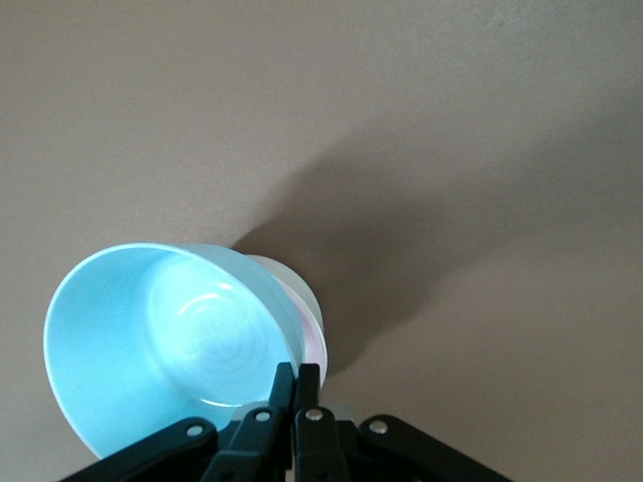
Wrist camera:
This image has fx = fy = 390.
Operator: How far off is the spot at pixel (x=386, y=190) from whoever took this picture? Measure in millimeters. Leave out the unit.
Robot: 248
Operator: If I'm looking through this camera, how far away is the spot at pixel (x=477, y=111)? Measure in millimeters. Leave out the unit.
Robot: 225
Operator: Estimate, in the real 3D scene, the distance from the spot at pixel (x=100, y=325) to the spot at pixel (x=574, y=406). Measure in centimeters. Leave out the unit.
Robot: 29.6
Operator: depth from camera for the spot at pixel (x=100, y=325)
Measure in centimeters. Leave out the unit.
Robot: 18.3
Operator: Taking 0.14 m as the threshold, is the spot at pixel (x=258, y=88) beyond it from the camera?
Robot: yes
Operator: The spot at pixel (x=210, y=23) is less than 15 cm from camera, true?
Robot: no
